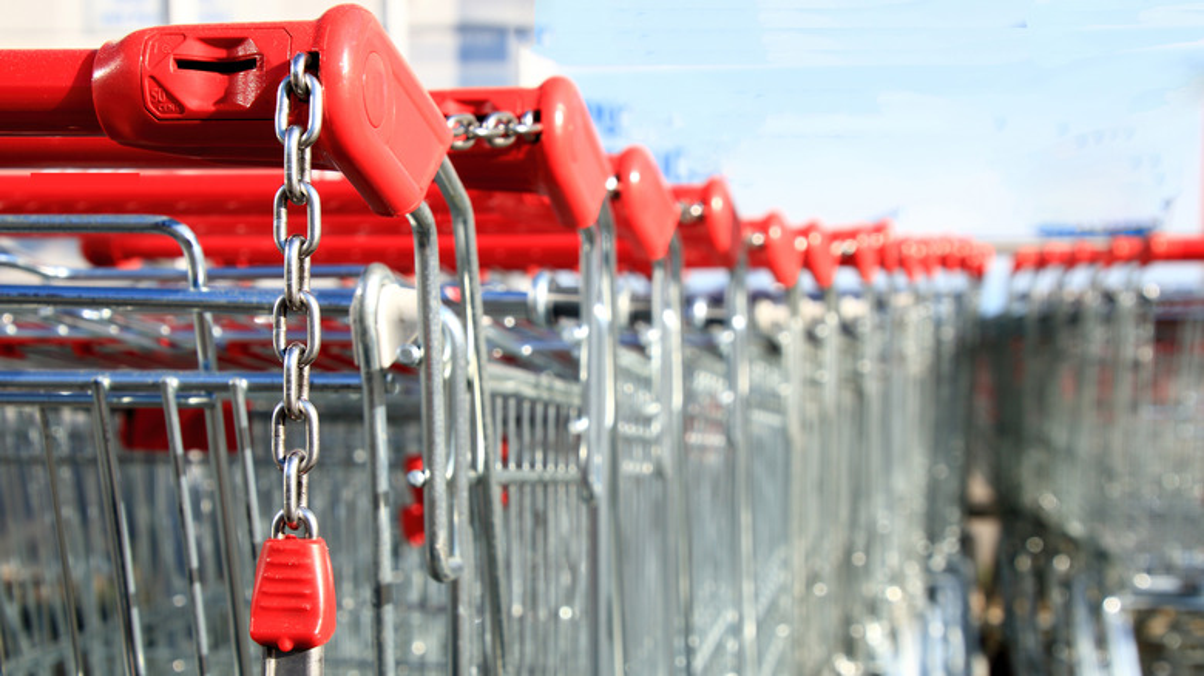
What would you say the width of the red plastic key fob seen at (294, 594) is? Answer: About 3.0 cm
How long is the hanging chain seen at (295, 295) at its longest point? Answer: About 16.7 cm
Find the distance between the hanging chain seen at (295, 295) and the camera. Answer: About 60.2 cm
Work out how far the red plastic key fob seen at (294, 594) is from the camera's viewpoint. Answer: About 61.9 cm
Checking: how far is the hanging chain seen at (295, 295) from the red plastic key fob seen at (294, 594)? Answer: About 10.9 cm
